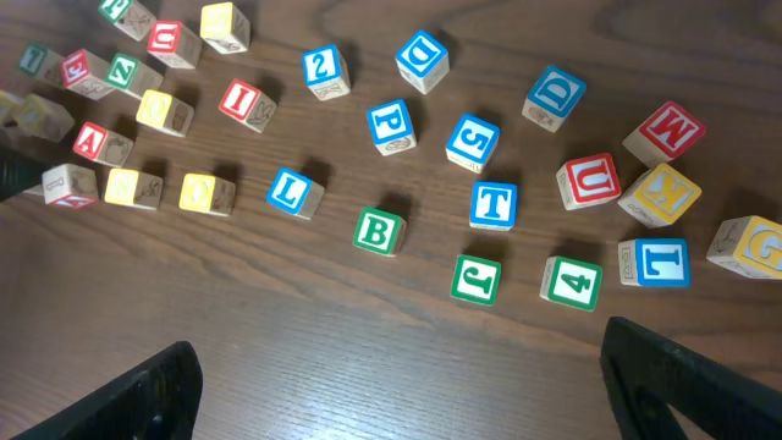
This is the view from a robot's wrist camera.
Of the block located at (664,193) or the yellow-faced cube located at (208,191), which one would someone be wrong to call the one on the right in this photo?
The yellow-faced cube
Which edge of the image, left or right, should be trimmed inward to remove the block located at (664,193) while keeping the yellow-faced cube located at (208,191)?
Right
